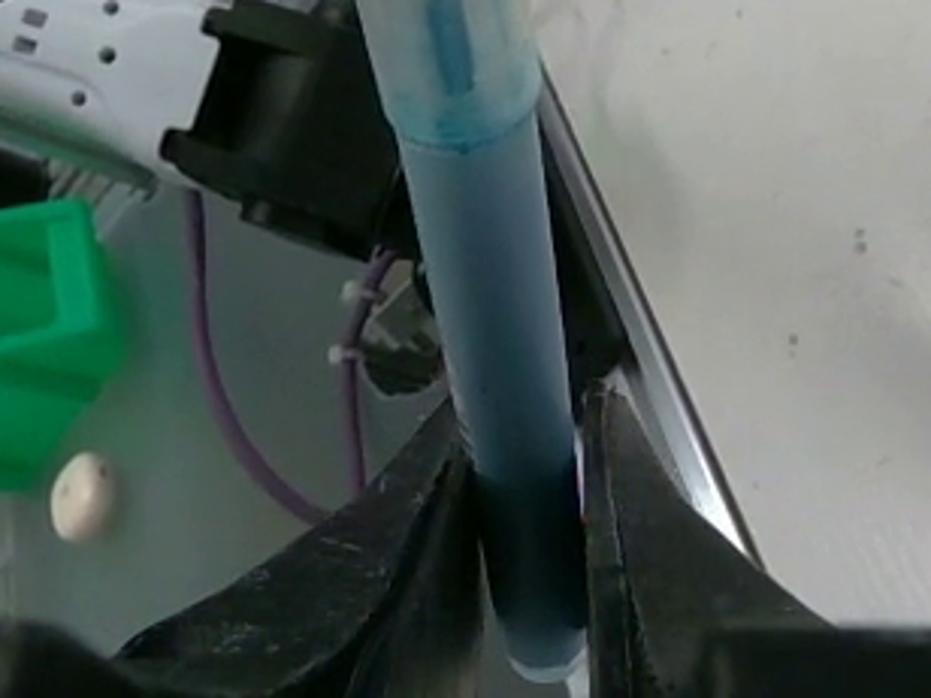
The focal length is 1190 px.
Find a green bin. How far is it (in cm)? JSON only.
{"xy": [7, 349], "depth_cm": 69.5}
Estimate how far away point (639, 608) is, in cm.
8.1
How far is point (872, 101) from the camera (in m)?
0.415
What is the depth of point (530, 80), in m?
0.096
